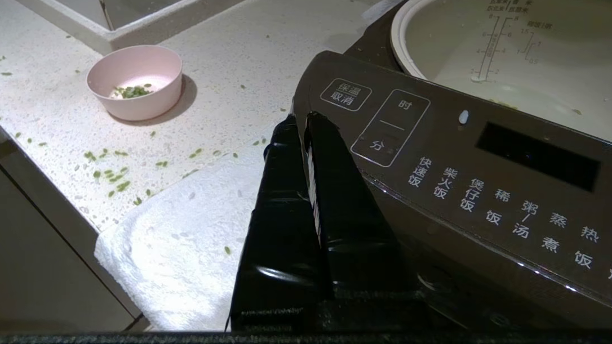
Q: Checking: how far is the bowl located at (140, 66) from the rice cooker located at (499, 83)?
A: 44.3 cm.
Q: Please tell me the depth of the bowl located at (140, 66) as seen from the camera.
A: 50.4 cm.
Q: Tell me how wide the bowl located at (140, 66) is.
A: 11.8 cm.
